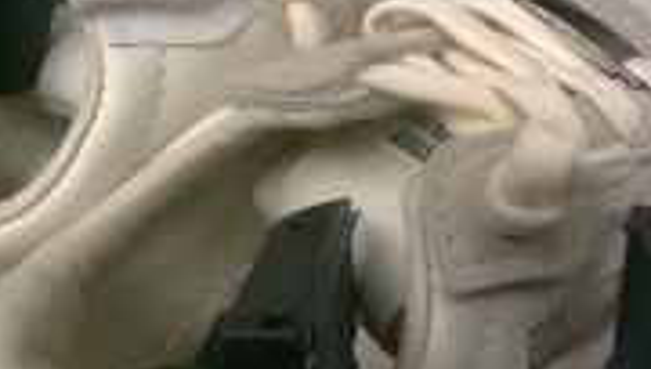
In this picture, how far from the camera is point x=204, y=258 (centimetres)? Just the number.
10.7
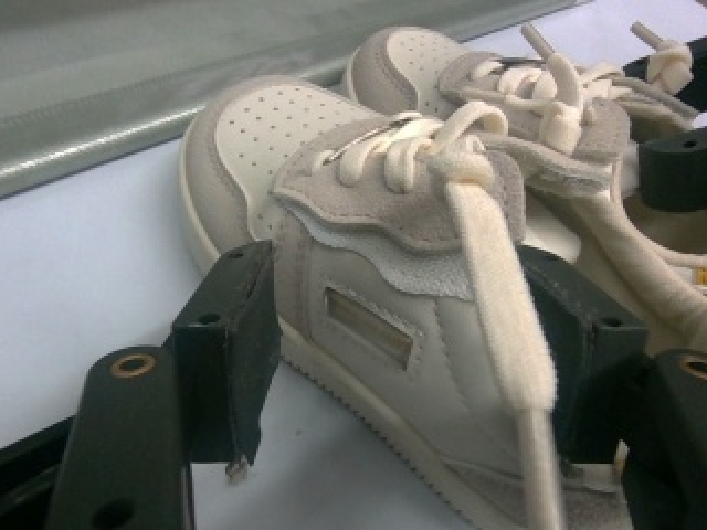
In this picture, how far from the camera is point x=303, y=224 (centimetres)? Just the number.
10.0
